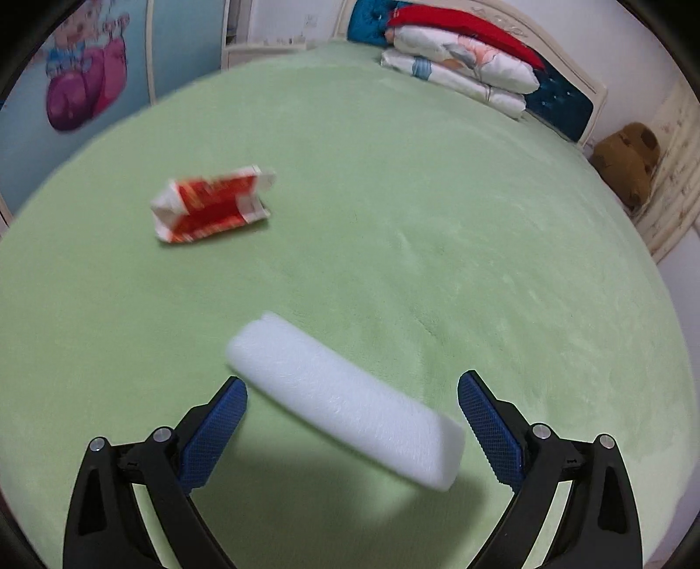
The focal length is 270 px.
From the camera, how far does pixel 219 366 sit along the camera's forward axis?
0.405ft

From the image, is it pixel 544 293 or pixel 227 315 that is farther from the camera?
pixel 544 293

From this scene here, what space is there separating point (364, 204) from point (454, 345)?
13.3 centimetres

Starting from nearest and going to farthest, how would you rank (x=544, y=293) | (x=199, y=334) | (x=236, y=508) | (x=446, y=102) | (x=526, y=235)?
(x=236, y=508) → (x=199, y=334) → (x=544, y=293) → (x=526, y=235) → (x=446, y=102)

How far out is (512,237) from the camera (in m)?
0.25

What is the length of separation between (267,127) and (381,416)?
1.068ft

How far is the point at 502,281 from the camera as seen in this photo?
20.3 cm

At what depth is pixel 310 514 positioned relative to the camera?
96 millimetres

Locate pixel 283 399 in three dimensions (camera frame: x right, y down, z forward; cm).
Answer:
(-3.2, 4.4, 11.6)

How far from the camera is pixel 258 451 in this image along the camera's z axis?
0.351 ft

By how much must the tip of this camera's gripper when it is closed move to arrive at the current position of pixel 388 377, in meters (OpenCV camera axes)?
(0.017, 0.003, 0.012)

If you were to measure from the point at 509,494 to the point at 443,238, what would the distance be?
0.20 m

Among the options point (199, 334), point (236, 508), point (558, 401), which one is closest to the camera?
point (236, 508)

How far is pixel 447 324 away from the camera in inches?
6.57

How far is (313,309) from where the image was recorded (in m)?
0.15

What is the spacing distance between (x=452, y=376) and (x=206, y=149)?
30.4 centimetres

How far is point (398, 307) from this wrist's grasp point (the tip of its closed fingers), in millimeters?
57

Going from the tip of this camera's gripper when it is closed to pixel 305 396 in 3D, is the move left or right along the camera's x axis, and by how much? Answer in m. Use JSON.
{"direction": "left", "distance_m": 0.023}

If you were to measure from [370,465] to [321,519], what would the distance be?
0.121ft

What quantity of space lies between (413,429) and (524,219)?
29.9 cm

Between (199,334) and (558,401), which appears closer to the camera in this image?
(199,334)

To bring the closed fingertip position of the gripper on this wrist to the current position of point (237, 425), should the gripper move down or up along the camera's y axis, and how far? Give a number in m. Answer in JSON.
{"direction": "down", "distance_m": 0.021}

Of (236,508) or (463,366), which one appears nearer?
(236,508)

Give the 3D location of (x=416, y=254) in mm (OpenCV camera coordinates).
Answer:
(46, -37, 194)

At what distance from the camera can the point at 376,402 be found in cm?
11.6

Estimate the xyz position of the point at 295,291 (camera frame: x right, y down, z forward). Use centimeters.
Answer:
(-3.5, -0.7, 15.6)

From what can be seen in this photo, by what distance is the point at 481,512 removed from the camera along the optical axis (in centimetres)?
10.6
